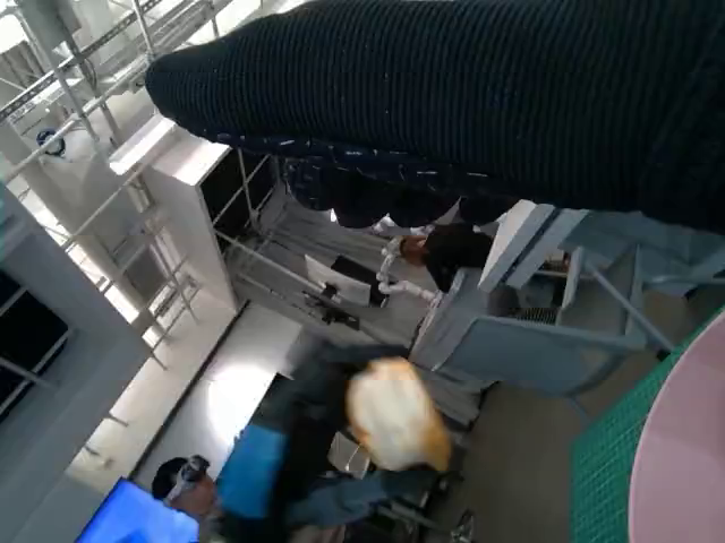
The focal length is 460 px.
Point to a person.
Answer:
(453, 250)

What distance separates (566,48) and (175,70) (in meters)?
0.066

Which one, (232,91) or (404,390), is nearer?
(232,91)

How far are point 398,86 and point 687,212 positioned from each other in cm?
4.5

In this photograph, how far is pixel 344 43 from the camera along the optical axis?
0.072m

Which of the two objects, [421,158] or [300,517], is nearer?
[421,158]

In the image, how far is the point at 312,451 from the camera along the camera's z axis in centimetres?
25.3

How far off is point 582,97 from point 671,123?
0.011m

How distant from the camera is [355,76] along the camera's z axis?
7.2cm

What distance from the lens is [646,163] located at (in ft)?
0.205

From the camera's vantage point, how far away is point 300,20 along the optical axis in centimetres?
7.6

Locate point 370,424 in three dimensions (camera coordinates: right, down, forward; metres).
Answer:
(0.005, 0.076, 0.223)

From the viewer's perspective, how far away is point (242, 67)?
7.7 cm

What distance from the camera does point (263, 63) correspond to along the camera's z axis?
3.00 inches

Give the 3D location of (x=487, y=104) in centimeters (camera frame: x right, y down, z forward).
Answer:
(1.9, -2.5, 6.8)

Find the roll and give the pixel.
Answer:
(391, 413)

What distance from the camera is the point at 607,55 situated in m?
0.060
